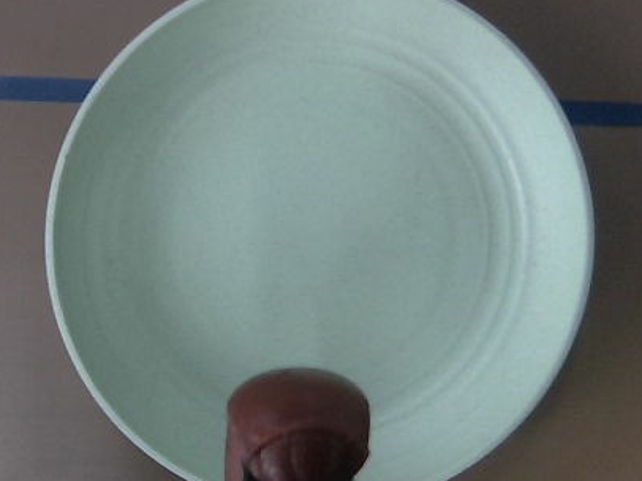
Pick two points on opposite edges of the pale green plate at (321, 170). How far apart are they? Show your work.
Physical size ≈ 19.7 cm
Edges: (50, 207), (590, 258)
Apparent size = √((590 - 50)² + (258 - 207)²) = 542 px
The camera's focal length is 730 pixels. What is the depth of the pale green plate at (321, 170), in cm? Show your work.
Distance from the camera = focal length · physical size / apparent size = 730 · 19.7 / 542 = 26.5 cm
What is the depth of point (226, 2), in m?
0.27
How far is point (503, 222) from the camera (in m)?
0.28
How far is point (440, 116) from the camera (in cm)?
28.5
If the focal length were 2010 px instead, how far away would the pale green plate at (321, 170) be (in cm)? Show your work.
Distance from the camera = focal length · physical size / apparent size = 2010 · 19.7 / 542 = 73.1 cm
